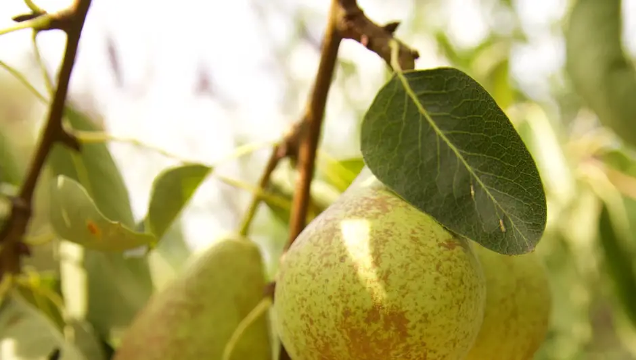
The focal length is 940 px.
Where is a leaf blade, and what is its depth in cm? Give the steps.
Location: (455, 158)
Opposite edges: (382, 88), (539, 239)
Apparent size = sqrt((539 - 382)^2 + (239 - 88)^2) = 218 px
True size: about 6.6 cm
Distance = focal length * true size / apparent size = 940 * 6.6 / 218 = 28.5 cm
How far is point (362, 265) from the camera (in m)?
0.268
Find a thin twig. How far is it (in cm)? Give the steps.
Location: (270, 167)
Opposite edges: (239, 232), (301, 120)
Apparent size = sqrt((301 - 239)^2 + (232 - 120)^2) = 128 px
True size: about 5.2 cm
Distance = focal length * true size / apparent size = 940 * 5.2 / 128 = 38.2 cm
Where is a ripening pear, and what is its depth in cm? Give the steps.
Location: (377, 284)
Opposite edges: (278, 277), (485, 290)
Apparent size = sqrt((485 - 278)^2 + (290 - 277)^2) = 207 px
True size: about 6.0 cm
Distance = focal length * true size / apparent size = 940 * 6.0 / 207 = 27.2 cm
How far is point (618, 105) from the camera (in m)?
0.389
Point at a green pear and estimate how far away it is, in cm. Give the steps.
Location: (512, 306)
Opposite edges: (508, 358), (516, 256)
Apparent size = sqrt((516 - 508)^2 + (358 - 256)^2) = 102 px
True size: about 3.4 cm
Distance = focal length * true size / apparent size = 940 * 3.4 / 102 = 31.3 cm
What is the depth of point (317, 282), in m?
0.273
